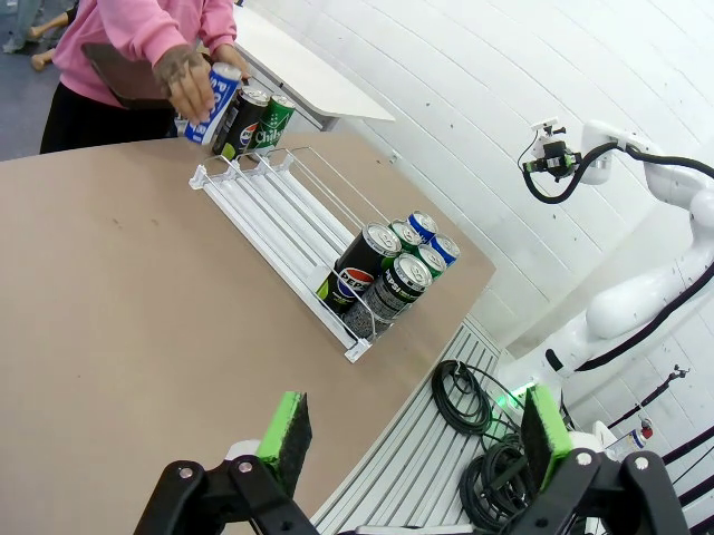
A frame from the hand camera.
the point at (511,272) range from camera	77.4 inches
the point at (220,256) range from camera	21.0 inches
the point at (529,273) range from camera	75.0 inches
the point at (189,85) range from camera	21.1 inches
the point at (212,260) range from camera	20.5 inches
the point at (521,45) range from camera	62.1 inches
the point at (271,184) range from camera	28.2 inches
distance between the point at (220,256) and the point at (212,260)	0.6 inches
